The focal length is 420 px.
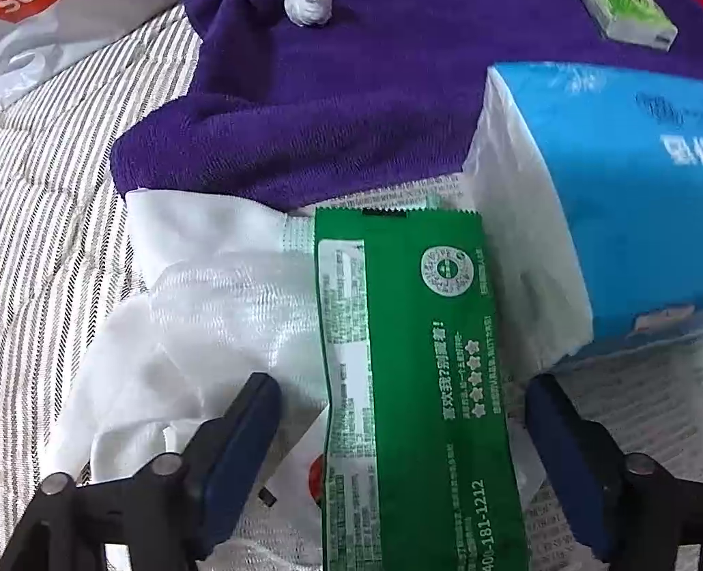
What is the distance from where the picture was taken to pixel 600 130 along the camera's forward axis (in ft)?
0.289

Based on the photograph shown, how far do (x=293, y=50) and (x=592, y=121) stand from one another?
16.9cm

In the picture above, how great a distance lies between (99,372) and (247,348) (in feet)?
0.181

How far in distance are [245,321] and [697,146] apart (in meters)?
0.137

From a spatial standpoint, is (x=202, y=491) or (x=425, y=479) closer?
(x=202, y=491)

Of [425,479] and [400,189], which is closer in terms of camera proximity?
[425,479]

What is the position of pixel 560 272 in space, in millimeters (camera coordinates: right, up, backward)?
(46, 3, -85)

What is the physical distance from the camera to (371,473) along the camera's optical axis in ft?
0.321

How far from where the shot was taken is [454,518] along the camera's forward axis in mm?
92

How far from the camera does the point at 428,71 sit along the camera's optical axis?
183 millimetres

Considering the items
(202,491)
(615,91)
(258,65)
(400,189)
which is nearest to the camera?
(202,491)

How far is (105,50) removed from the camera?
0.819ft

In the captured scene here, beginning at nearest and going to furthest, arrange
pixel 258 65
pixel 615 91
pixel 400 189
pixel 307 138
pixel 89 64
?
1. pixel 615 91
2. pixel 307 138
3. pixel 400 189
4. pixel 258 65
5. pixel 89 64

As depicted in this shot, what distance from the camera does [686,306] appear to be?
70mm

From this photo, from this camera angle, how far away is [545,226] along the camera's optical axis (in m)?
0.090

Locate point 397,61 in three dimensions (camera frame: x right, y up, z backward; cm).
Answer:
(2.1, 11.3, -18.8)

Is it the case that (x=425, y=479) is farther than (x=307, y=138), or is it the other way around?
(x=307, y=138)

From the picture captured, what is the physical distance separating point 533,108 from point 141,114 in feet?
0.670

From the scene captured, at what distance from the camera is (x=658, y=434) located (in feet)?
0.346

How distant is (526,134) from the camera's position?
0.306 ft

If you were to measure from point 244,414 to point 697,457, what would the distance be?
5.72 inches

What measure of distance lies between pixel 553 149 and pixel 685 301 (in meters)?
0.048

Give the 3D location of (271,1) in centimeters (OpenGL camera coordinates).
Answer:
(-5.4, 17.2, -21.2)
